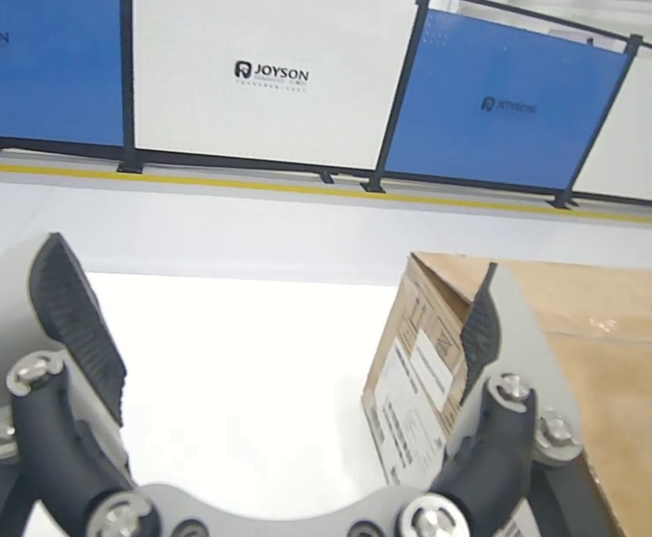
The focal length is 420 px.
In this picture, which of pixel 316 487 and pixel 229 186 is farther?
pixel 229 186

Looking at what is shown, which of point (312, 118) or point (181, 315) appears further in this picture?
point (312, 118)

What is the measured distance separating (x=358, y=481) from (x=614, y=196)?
138.18 inches

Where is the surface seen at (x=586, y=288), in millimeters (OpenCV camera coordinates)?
(185, 15, 315)

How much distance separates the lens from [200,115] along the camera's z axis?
2172mm

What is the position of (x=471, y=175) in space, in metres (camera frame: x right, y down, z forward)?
(0.943, -0.605, 2.796)

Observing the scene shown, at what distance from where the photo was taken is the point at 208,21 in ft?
6.290

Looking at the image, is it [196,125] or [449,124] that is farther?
[449,124]

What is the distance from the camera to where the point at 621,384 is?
0.213 meters

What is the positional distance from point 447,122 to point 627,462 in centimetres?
262.0

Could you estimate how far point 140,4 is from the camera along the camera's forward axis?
1.799 metres

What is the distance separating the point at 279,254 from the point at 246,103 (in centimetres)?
94.4

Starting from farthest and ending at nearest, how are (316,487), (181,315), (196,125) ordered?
(196,125), (181,315), (316,487)

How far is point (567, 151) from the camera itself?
280.9 cm

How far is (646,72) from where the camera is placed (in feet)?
8.441

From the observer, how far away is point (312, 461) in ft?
1.122

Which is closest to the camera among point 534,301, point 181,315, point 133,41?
point 534,301

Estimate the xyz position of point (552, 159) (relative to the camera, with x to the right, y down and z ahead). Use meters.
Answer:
(1.468, -0.715, 2.826)

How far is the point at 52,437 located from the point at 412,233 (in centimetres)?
226.4

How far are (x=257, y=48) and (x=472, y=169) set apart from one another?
1.547 metres

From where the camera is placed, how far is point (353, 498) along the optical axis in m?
0.325

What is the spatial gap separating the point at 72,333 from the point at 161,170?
244.7 cm

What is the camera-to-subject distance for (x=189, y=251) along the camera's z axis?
1684 mm
